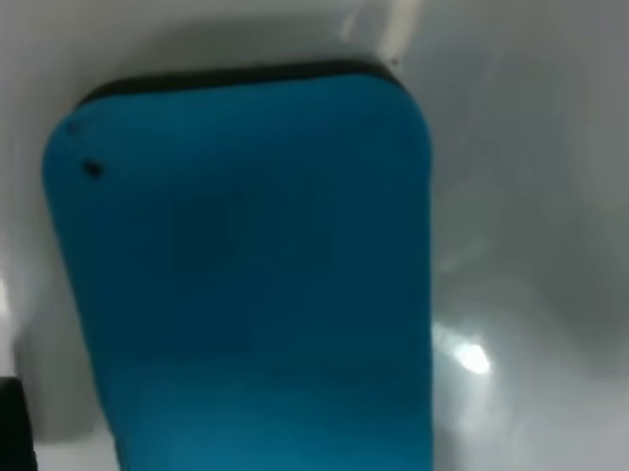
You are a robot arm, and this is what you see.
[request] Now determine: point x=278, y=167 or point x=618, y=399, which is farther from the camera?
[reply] point x=618, y=399
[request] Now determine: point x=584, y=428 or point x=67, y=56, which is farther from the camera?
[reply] point x=584, y=428
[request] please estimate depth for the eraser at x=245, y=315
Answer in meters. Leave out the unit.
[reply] 0.11
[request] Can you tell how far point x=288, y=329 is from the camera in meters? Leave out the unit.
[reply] 0.11
